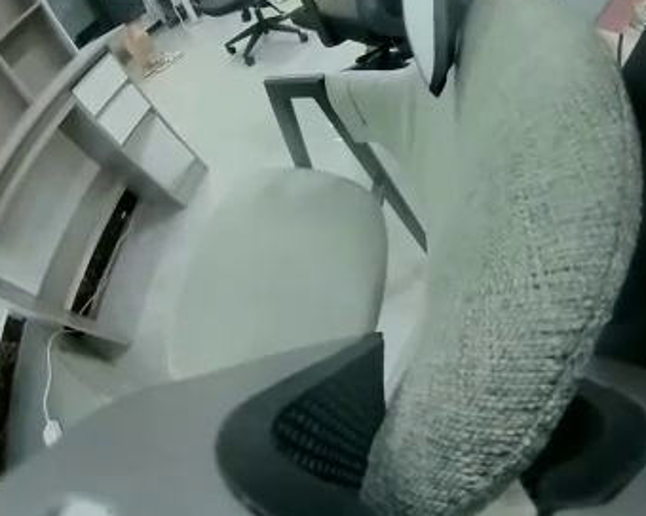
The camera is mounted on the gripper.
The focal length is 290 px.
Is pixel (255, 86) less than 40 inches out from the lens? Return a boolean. false
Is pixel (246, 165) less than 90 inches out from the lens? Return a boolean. true
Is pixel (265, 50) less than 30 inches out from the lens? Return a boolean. false
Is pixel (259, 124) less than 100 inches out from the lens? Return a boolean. true
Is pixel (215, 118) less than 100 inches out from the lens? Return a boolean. true
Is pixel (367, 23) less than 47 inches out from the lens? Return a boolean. true
